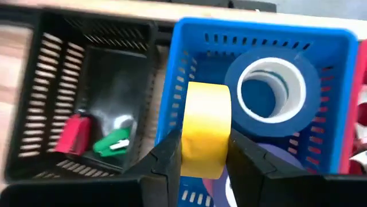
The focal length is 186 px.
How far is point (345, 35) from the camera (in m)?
0.105
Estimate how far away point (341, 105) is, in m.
0.103
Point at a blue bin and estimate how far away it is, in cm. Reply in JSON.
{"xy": [174, 86], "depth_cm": 13.6}
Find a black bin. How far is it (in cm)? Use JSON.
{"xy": [51, 42], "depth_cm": 16.7}
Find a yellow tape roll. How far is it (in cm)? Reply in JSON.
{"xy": [204, 129], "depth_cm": 9.2}
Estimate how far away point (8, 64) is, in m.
0.225
